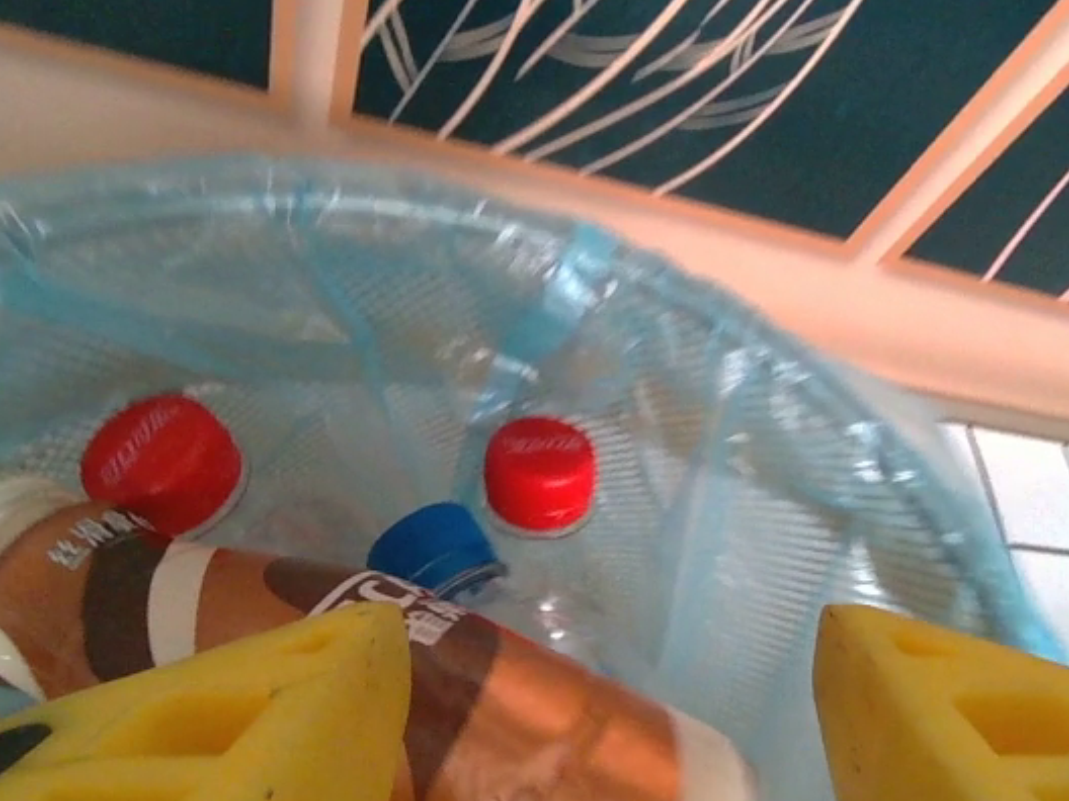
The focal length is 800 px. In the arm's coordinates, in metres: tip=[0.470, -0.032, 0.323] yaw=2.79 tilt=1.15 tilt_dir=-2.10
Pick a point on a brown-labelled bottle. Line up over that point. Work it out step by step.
Brown-labelled bottle: at (523, 710)
Spot straight below the gripper: (525, 708)
Offset right in the picture ≈ 0.000 m
Offset up in the picture ≈ 0.000 m
Picture right, in the arm's axes = (cos(yaw), sin(yaw)) = (cos(2.79), sin(2.79)) = (-0.939, 0.344)
Picture up, in the arm's axes = (-sin(yaw), cos(yaw)) = (-0.344, -0.939)
Move = offset right × picture right + offset up × picture up = 0.000 × (-0.939, 0.344) + 0.000 × (-0.344, -0.939) = (0.000, 0.000) m
Goal = tip + move = (0.470, -0.032) + (0.000, 0.000) = (0.470, -0.032) m
Distance to move = √(0.000² + 0.000²) = 0.000 m
Already lined up (within 0.02 m)? 0.000 < 0.02, so yes
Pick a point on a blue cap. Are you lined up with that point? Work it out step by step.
Blue cap: at (436, 551)
Spot straight below the gripper: (525, 708)
Offset right in the picture ≈ -0.007 m
Offset up in the picture ≈ 0.050 m
Picture right, in the arm's axes = (cos(yaw), sin(yaw)) = (cos(2.79), sin(2.79)) = (-0.939, 0.344)
Picture up, in the arm's axes = (-sin(yaw), cos(yaw)) = (-0.344, -0.939)
Move = offset right × picture right + offset up × picture up = -0.007 × (-0.939, 0.344) + 0.050 × (-0.344, -0.939) = (-0.011, -0.049) m
Goal = tip + move = (0.470, -0.032) + (-0.011, -0.049) = (0.459, -0.081) m
Distance to move = √((-0.011)² + (-0.049)²) = 0.050 m
Lined up (within 0.02 m)? 0.050 ≥ 0.02, so no
